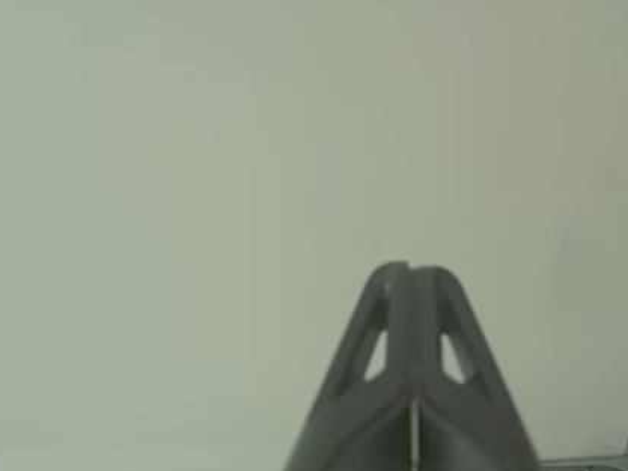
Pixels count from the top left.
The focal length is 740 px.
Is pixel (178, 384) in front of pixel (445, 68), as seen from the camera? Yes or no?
no

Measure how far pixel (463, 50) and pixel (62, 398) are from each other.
60.2 cm

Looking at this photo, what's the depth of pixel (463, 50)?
67.7 cm

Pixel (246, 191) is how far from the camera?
75.4 cm

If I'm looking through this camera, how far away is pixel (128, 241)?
77.9 cm

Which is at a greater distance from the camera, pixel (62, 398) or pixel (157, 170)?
pixel (62, 398)

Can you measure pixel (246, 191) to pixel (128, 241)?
13.3 cm

